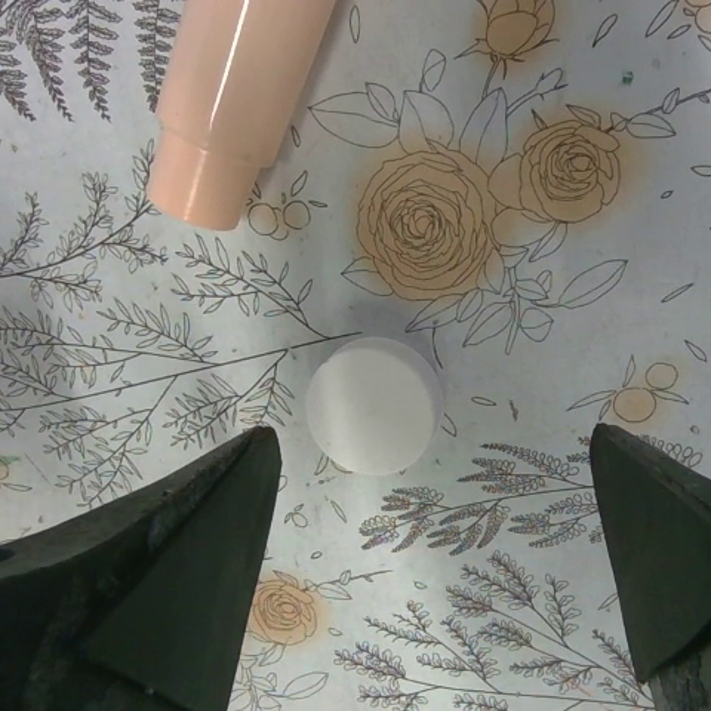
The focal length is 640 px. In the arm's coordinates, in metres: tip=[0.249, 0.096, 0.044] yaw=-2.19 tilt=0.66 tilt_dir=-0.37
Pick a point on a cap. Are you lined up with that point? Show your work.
Cap: at (202, 181)
Spot straight below the gripper: (462, 391)
Offset right in the picture ≈ -0.062 m
Offset up in the picture ≈ 0.060 m
Picture right, in the arm's axes = (cos(yaw), sin(yaw)) = (cos(-2.19), sin(-2.19)) = (-0.580, -0.814)
Picture up, in the arm's axes = (-sin(yaw), cos(yaw)) = (0.814, -0.580)
Move = offset right * picture right + offset up * picture up = -0.062 * (-0.580, -0.814) + 0.060 * (0.814, -0.580) = (0.085, 0.016) m
Target = tip + move = (0.249, 0.096) + (0.085, 0.016) = (0.334, 0.112) m
Length of the move = sqrt(0.085^2 + 0.016^2) = 0.086 m
Lined up (within 0.02 m)? 0.086 >= 0.02, so no
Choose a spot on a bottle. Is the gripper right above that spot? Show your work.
Bottle: at (245, 48)
Spot straight below the gripper: (462, 391)
Offset right in the picture ≈ -0.046 m
Offset up in the picture ≈ 0.089 m
Picture right, in the arm's axes = (cos(yaw), sin(yaw)) = (cos(-2.19), sin(-2.19)) = (-0.580, -0.814)
Picture up, in the arm's axes = (-sin(yaw), cos(yaw)) = (0.814, -0.580)
Move = offset right * picture right + offset up * picture up = -0.046 * (-0.580, -0.814) + 0.089 * (0.814, -0.580) = (0.099, -0.014) m
Target = tip + move = (0.249, 0.096) + (0.099, -0.014) = (0.348, 0.082) m
Length of the move = sqrt(0.099^2 + (-0.014)^2) = 0.100 m
Lined up (within 0.02 m)? 0.100 >= 0.02, so no
